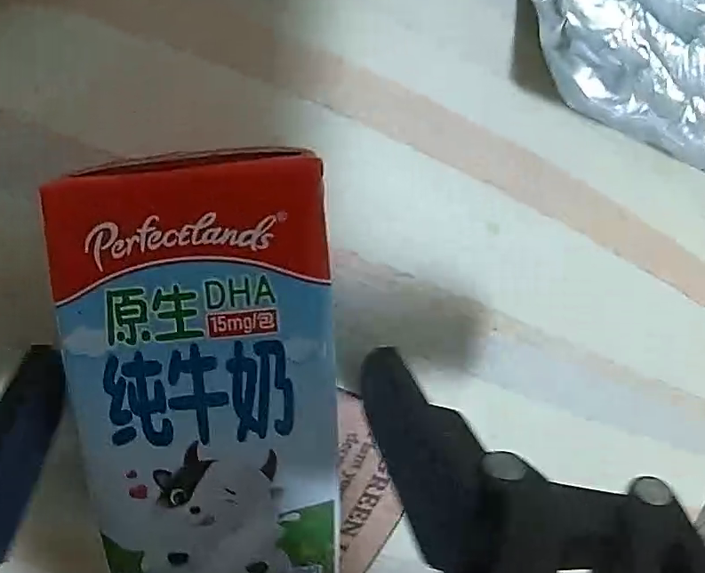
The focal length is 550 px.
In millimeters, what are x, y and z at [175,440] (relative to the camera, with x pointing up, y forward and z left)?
(-29, 95, 31)

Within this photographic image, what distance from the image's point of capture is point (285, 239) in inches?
3.63

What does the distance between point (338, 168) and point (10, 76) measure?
0.076 meters

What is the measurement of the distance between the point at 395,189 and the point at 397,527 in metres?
0.087

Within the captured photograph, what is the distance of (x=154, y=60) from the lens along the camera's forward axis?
10.3 cm

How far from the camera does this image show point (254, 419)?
0.319 ft

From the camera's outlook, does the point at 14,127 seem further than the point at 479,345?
No

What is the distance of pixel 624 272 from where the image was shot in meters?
0.143

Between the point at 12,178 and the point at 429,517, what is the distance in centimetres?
10.6

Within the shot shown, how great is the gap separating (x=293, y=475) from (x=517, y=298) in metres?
0.070

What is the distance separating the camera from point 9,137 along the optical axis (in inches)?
3.86

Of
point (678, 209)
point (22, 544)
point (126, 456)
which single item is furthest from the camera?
point (678, 209)

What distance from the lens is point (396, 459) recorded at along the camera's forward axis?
0.100m

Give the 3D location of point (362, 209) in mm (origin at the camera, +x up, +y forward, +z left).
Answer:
(17, 120, -2)

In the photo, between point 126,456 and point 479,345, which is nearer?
point 126,456

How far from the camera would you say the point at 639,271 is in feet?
0.474

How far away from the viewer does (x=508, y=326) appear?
5.33 inches
